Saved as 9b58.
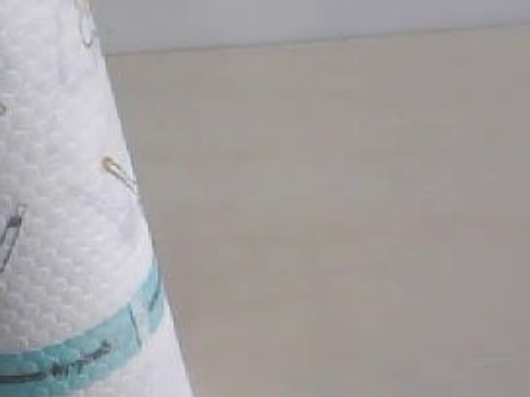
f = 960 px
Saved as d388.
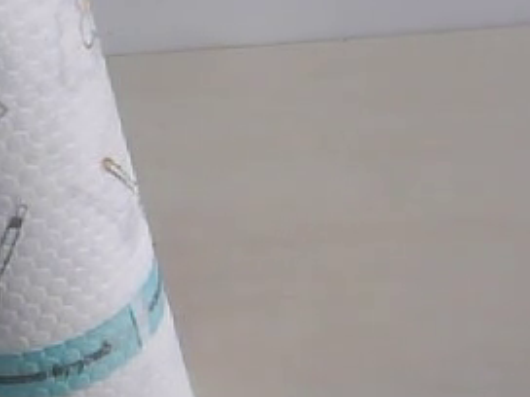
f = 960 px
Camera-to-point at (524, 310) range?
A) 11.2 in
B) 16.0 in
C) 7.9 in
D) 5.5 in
B
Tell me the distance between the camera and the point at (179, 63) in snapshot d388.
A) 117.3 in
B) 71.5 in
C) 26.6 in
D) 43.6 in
C
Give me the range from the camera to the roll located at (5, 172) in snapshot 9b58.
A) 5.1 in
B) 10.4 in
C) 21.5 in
B
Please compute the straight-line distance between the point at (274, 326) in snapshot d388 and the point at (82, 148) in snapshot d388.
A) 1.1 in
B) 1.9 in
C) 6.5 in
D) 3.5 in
C
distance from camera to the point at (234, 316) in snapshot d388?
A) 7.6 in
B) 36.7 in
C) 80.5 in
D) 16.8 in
D
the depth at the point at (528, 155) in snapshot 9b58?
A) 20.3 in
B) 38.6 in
A
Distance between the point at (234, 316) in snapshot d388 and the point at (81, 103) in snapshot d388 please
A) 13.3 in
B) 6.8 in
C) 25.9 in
B
